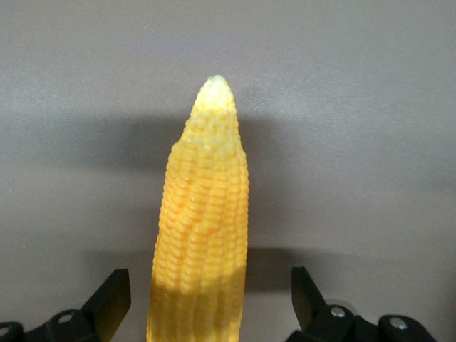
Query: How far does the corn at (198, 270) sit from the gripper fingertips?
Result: 0.043 meters
